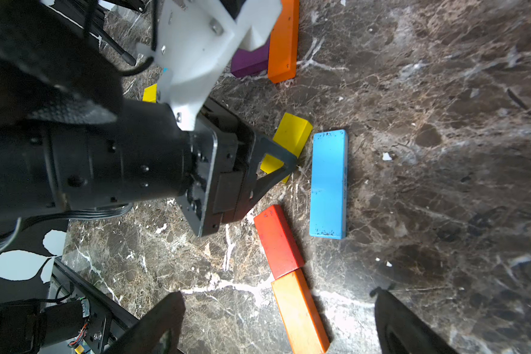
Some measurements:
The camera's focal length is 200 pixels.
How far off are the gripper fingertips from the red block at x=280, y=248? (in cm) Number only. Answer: 9.6
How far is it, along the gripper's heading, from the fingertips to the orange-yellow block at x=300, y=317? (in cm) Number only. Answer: 4.5
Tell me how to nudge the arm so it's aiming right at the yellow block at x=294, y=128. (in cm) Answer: 1.8 right / 4.6 up
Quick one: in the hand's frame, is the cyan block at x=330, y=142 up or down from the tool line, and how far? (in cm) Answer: 4.0 up
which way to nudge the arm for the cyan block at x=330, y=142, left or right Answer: right
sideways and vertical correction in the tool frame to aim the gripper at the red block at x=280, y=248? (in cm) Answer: 0.4 right / 4.6 down
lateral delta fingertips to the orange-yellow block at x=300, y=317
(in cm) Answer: 2.1 right
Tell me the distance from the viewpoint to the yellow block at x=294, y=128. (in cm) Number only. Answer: 19.8
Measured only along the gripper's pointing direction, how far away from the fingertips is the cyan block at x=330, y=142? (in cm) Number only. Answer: 11.2
